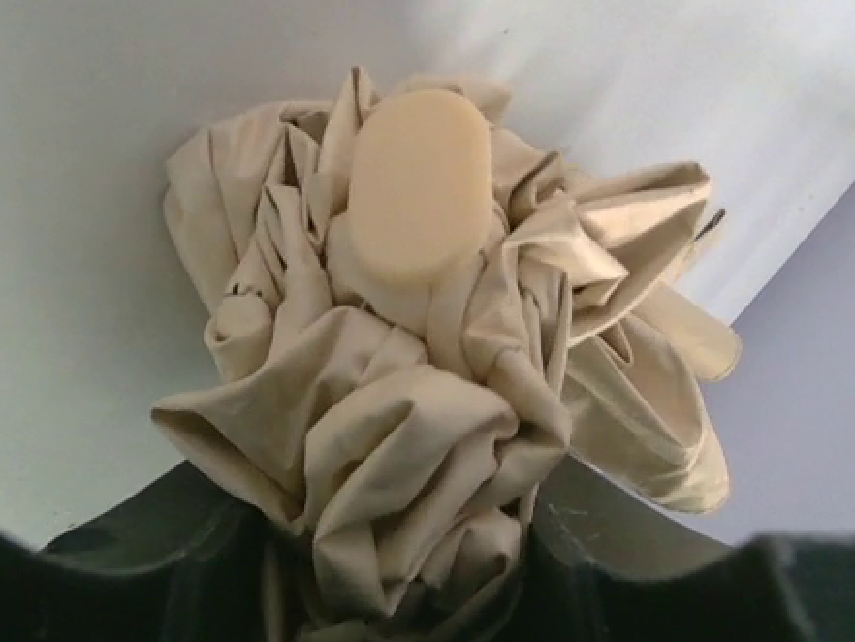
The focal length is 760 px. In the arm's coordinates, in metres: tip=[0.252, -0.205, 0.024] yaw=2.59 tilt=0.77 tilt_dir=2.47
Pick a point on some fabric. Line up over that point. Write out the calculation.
Fabric: pixel (390, 419)
Spot straight below the gripper: (315, 330)
Error right in the picture ≈ -0.023 m (as if seen from straight overhead; perspective puts the point's pixel right of the landing spot)
Error up in the picture ≈ 0.058 m (as if seen from straight overhead; perspective puts the point's pixel below the landing spot)
Picture right, in the arm's axes = (cos(yaw), sin(yaw)) = (cos(2.59), sin(2.59)) = (-0.852, 0.524)
Picture up, in the arm's axes = (-sin(yaw), cos(yaw)) = (-0.524, -0.852)
Move = error right · picture right + error up · picture up = -0.023 · (-0.852, 0.524) + 0.058 · (-0.524, -0.852) = (-0.011, -0.061) m
Goal = tip + move = (0.252, -0.205) + (-0.011, -0.061) = (0.241, -0.266) m
Length of the move = √((-0.011)² + (-0.061)²) = 0.062 m
Lined up to begin with (within 0.02 m)? 0.062 ≥ 0.02, so no
